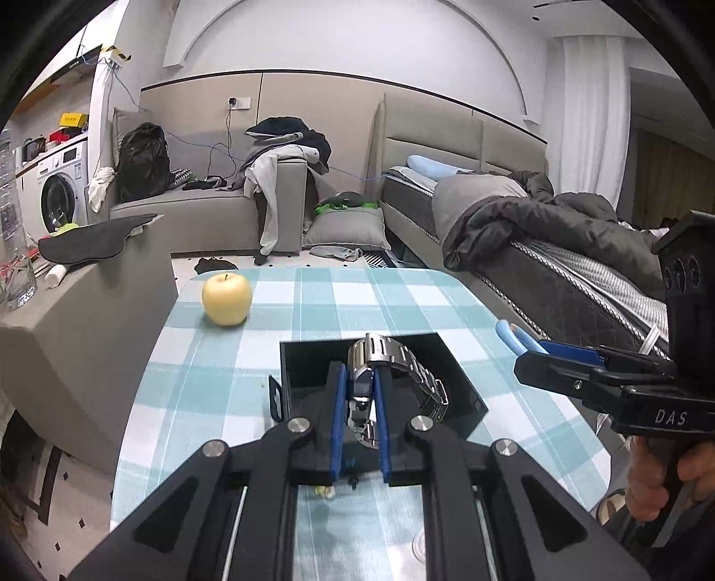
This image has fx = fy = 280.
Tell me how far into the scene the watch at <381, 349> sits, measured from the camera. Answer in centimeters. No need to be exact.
about 12 centimeters
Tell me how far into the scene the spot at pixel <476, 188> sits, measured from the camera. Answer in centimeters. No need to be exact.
about 91 centimeters
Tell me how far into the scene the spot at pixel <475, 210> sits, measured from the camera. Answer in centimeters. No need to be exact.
about 83 centimeters
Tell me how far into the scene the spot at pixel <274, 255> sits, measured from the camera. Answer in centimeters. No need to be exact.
about 141 centimeters
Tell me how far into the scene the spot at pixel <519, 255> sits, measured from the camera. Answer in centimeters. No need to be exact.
about 71 centimeters
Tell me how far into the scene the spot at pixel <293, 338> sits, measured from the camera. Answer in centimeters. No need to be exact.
about 37 centimeters
